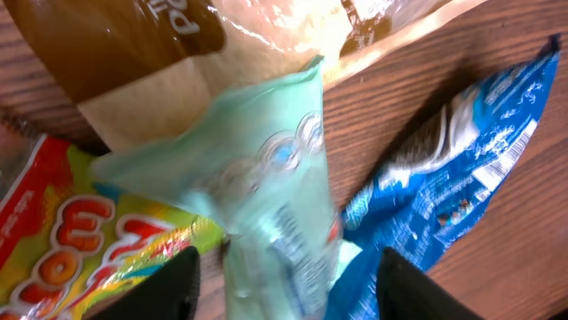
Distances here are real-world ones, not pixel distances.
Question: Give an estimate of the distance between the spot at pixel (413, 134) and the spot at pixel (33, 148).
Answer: 17.6 centimetres.

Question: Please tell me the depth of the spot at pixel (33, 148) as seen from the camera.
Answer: 10.8 centimetres.

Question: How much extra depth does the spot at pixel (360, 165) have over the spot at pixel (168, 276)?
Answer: 9.6 centimetres.

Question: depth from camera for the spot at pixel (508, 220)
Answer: 21.6 centimetres.

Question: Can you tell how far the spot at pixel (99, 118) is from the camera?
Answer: 9.7 centimetres.

